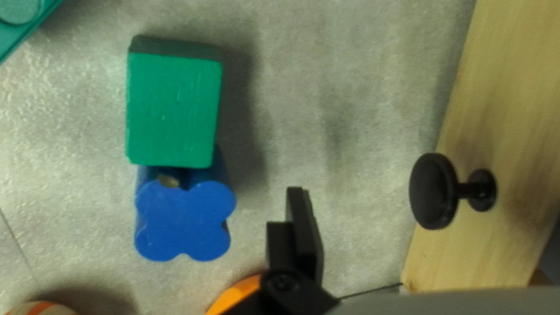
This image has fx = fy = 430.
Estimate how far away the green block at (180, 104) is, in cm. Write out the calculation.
True span ≈ 3.1 cm
Edge pixels: (127, 99), (218, 109)
Span in pixels = √((218 − 127)² + (109 − 99)²) = 92 px
Depth = focal length × true span / span in pixels = 430 × 3.1 / 92 = 14.5 cm
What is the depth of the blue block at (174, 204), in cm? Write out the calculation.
True span ≈ 3.6 cm
Edge pixels: (136, 205), (235, 204)
Span in pixels = √((235 − 136)² + (205 − 204)²) = 99 px
Depth = focal length × true span / span in pixels = 430 × 3.6 / 99 = 15.6 cm
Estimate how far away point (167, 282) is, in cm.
22.6
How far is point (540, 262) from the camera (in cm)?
15.1
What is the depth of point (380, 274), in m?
0.249
